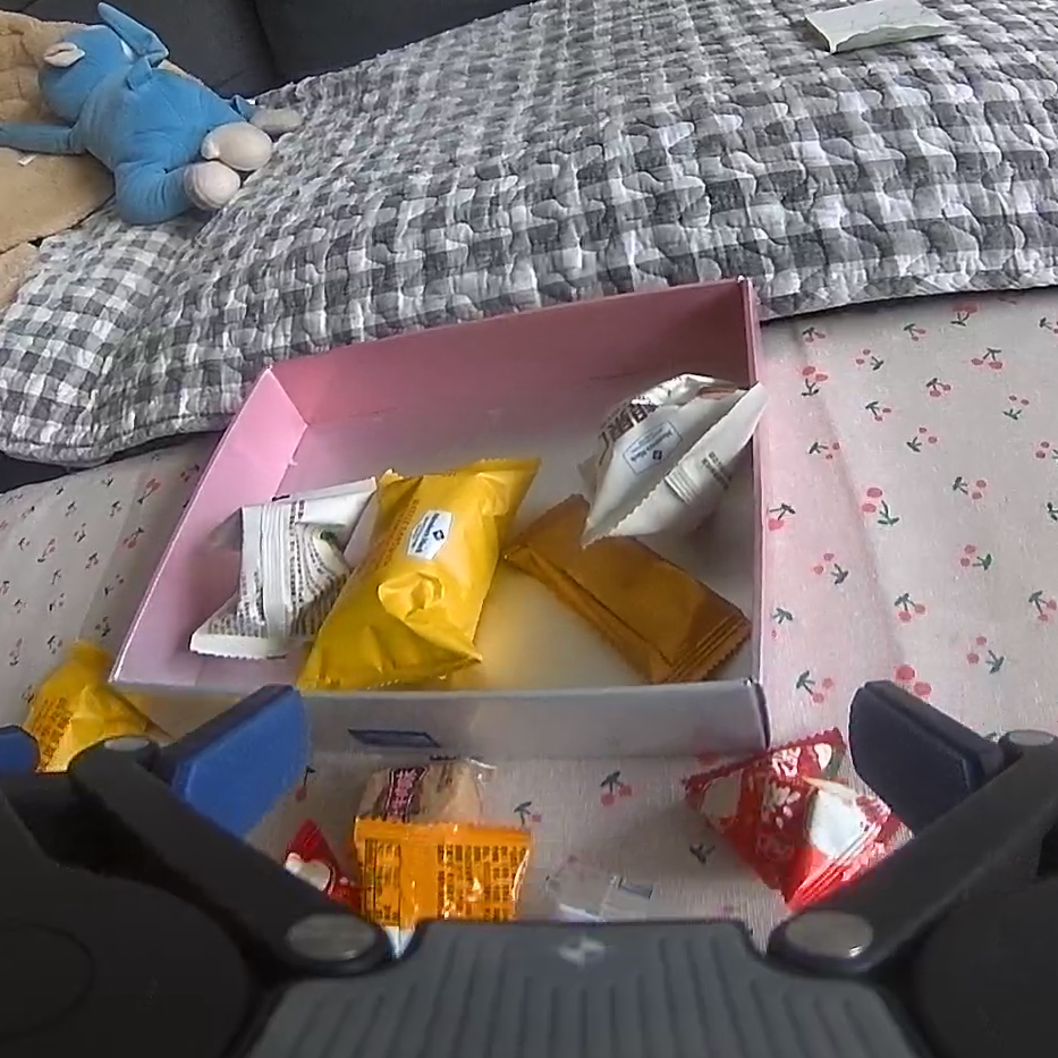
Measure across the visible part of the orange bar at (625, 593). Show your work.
True size: about 3.6 cm
Edge pixels: (598, 631), (656, 552)
Size in pixels = sqrt((656 - 598)^2 + (631 - 552)^2) = 98 px
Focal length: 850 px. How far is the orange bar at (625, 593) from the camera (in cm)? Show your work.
Depth = focal length * true size / size in pixels = 850 * 3.6 / 98 = 31.2 cm
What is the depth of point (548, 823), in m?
0.262
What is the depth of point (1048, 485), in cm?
29.0
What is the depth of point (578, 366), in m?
0.399
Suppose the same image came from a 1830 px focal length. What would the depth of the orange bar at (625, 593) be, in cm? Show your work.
Depth = focal length * true size / size in pixels = 1830 * 3.6 / 98 = 67.2 cm
